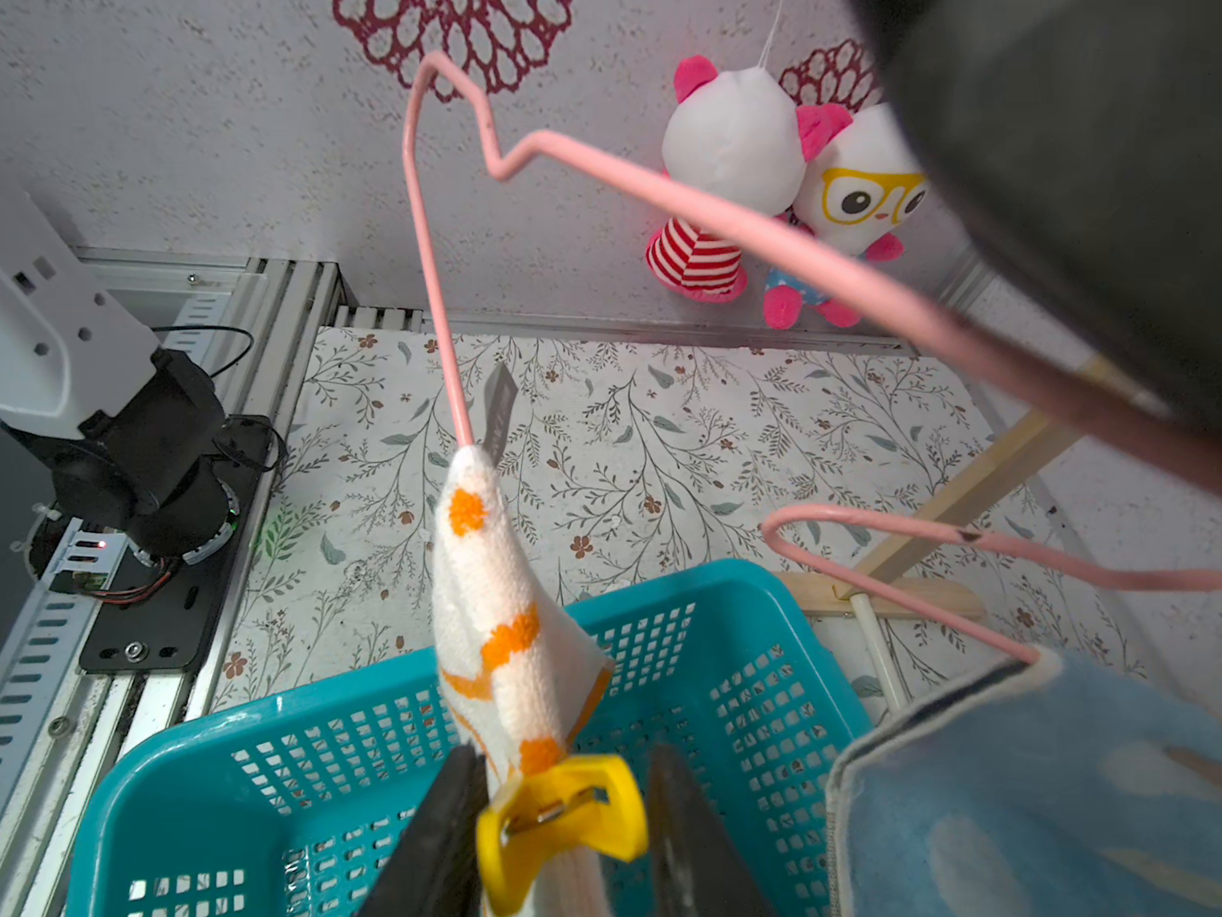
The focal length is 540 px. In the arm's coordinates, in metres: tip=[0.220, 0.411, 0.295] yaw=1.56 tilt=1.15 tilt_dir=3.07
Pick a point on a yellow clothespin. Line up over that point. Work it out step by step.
Yellow clothespin: pixel (546, 813)
Where the gripper would land: (567, 778)
Gap right in the picture ≈ -0.004 m
Gap up in the picture ≈ -0.005 m
Picture right, in the arm's axes = (cos(yaw), sin(yaw)) = (cos(1.56), sin(1.56)) = (0.011, 1.000)
Picture up, in the arm's axes = (-sin(yaw), cos(yaw)) = (-1.000, 0.011)
Move = gap right × picture right + gap up × picture up = -0.004 × (0.011, 1.000) + (-0.005) × (-1.000, 0.011) = (0.005, -0.004) m
New position = tip + move = (0.220, 0.411) + (0.005, -0.004) = (0.225, 0.407) m
Length of the move = √(0.005² + (-0.004)²) = 0.006 m
Already lined up (within 0.02 m)? 0.006 < 0.02, so yes
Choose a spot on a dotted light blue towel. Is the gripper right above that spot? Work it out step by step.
Dotted light blue towel: pixel (1021, 833)
Where the gripper would land: (567, 778)
Gap right in the picture ≈ 0.232 m
Gap up in the picture ≈ 0.018 m, ignoring height (the point only appears below the landing spot because of the viewpoint)
Picture right, in the arm's axes = (cos(yaw), sin(yaw)) = (cos(1.56), sin(1.56)) = (0.011, 1.000)
Picture up, in the arm's axes = (-sin(yaw), cos(yaw)) = (-1.000, 0.011)
Move = gap right × picture right + gap up × picture up = 0.232 × (0.011, 1.000) + 0.018 × (-1.000, 0.011) = (-0.015, 0.232) m
New position = tip + move = (0.220, 0.411) + (-0.015, 0.232) = (0.205, 0.643) m
Length of the move = √((-0.015)² + 0.232²) = 0.232 m
Lined up (within 0.02 m)? 0.232 ≥ 0.02, so no
